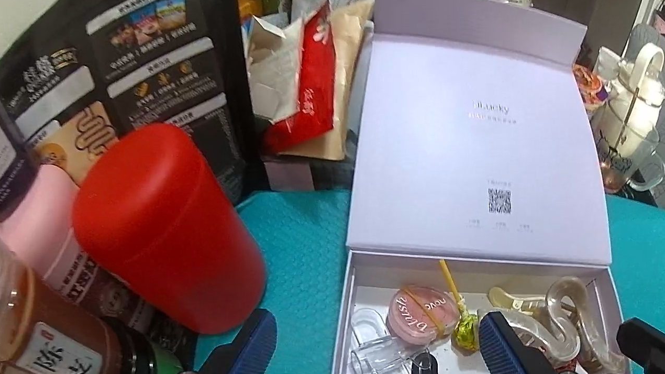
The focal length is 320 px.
the round blush compact est. width: 5.3 cm
distance camera to the box at (476,164): 24.0 cm
measured depth of the round blush compact: 23.4 cm
